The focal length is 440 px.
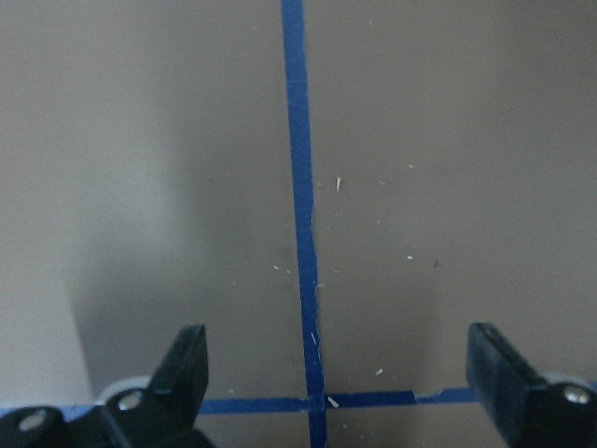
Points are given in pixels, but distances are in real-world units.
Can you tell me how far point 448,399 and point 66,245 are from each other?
22.2 cm

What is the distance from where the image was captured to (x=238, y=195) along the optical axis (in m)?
0.217

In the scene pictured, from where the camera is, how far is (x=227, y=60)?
0.200 metres

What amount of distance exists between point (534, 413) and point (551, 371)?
6.74 inches

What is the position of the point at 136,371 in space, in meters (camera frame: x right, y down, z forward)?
(-0.095, 0.083, 0.244)

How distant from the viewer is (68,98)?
0.207 meters

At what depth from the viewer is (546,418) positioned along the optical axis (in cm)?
8.7

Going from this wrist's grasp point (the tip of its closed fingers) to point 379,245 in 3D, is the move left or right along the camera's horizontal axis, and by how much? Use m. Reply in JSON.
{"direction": "right", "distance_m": 0.026}

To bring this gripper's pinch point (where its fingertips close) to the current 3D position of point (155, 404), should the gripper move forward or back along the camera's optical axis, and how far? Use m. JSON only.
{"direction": "back", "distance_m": 0.061}

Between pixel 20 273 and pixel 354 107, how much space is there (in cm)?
19.4

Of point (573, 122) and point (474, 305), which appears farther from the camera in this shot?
point (474, 305)

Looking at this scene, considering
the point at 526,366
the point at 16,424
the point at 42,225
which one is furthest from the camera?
the point at 42,225

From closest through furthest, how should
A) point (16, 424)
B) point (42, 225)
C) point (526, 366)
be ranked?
point (16, 424)
point (526, 366)
point (42, 225)

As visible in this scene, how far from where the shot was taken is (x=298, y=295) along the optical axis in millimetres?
229

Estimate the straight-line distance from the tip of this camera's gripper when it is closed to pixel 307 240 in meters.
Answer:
0.070

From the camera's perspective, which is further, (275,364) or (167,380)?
(275,364)

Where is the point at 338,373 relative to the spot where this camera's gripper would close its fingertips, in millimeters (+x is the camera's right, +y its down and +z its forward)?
(6, 45, 81)

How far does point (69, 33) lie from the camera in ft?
0.654

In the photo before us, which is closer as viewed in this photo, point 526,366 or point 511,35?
point 526,366

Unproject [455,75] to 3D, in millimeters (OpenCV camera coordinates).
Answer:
(68, -67, 199)

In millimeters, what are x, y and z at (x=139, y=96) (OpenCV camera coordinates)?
(-79, -60, 206)

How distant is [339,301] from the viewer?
0.230m

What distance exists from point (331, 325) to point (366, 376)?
37 millimetres

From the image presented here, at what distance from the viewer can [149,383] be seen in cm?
10.9

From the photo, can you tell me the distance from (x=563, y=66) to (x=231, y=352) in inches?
8.50

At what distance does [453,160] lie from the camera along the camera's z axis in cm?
20.9
